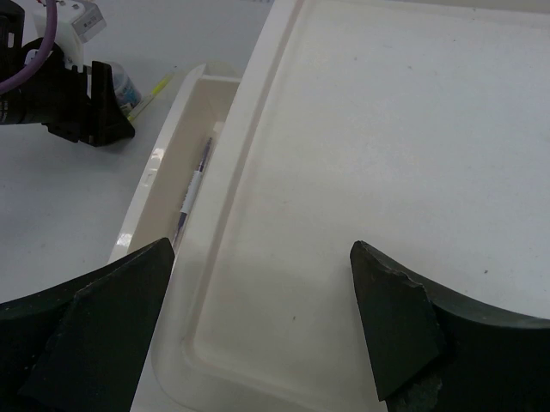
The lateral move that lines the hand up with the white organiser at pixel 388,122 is 6.7 centimeters right.
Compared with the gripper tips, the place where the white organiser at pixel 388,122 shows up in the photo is higher.
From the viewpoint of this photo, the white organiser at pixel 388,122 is 18.0 centimeters away.
